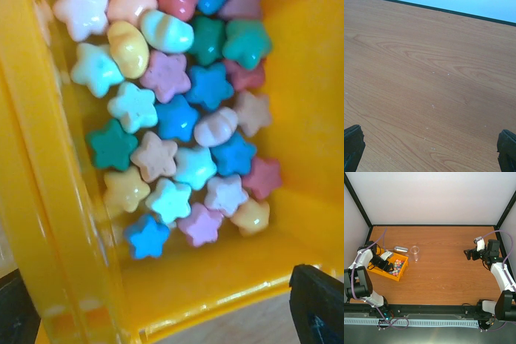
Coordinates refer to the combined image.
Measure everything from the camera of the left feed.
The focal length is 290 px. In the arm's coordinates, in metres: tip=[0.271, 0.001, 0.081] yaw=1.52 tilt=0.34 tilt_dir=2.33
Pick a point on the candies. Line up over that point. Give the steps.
Candies: pixel (179, 126)
Spot straight below the gripper: (143, 230)
Gap right in the image: about 0.018 m
Gap up in the image: about 0.050 m
Image right, in the arm's axes = (cos(yaw), sin(yaw)) = (cos(1.52), sin(1.52)) = (0.051, 0.999)
Image up, in the arm's axes = (-sin(yaw), cos(yaw)) = (-0.999, 0.051)
Move = gap right * image right + gap up * image up = 0.018 * (0.051, 0.999) + 0.050 * (-0.999, 0.051) = (-0.049, 0.021) m
New position = tip + move = (0.271, 0.001) + (-0.049, 0.021) = (0.222, 0.022) m
Distance to move = sqrt((-0.049)^2 + 0.021^2) = 0.053 m
Already lined up (within 0.02 m)? 0.053 >= 0.02, so no
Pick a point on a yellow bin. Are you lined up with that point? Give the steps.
Yellow bin: pixel (331, 96)
Spot straight below the gripper: (143, 230)
Gap right in the image: about 0.077 m
Gap up in the image: about 0.063 m
Image right, in the arm's axes = (cos(yaw), sin(yaw)) = (cos(1.52), sin(1.52)) = (0.051, 0.999)
Image up, in the arm's axes = (-sin(yaw), cos(yaw)) = (-0.999, 0.051)
Move = gap right * image right + gap up * image up = 0.077 * (0.051, 0.999) + 0.063 * (-0.999, 0.051) = (-0.059, 0.080) m
New position = tip + move = (0.271, 0.001) + (-0.059, 0.080) = (0.212, 0.081) m
Distance to move = sqrt((-0.059)^2 + 0.080^2) = 0.099 m
Lined up (within 0.02 m)? 0.099 >= 0.02, so no
